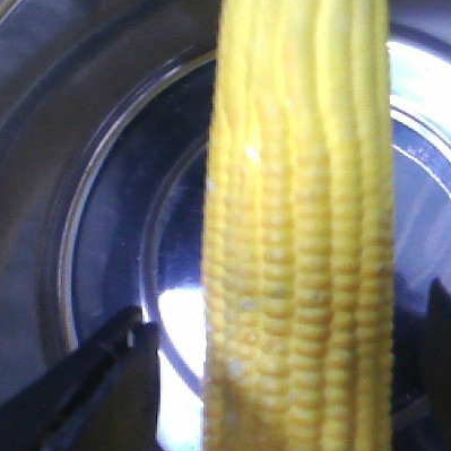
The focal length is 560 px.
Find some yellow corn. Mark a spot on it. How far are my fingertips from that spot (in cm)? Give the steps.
Where the fingertips would meet: pixel (291, 342), depth ≈ 11.7 cm
Yellow corn: pixel (298, 236), depth ≈ 10.2 cm
Ahead = object depth − fingertip depth = 10.2 − 11.7 = -1.5 cm
Right of the fingertips ≈ 0.1 cm
Down from the fingertips ≈ -2.3 cm
Straight-line distance = √(ahead² + right² + down²) = √((-1.5)² + 0.1² + (-2.3)²) = 2.7 cm
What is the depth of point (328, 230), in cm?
10.2
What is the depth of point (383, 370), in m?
0.112
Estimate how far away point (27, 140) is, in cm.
17.7
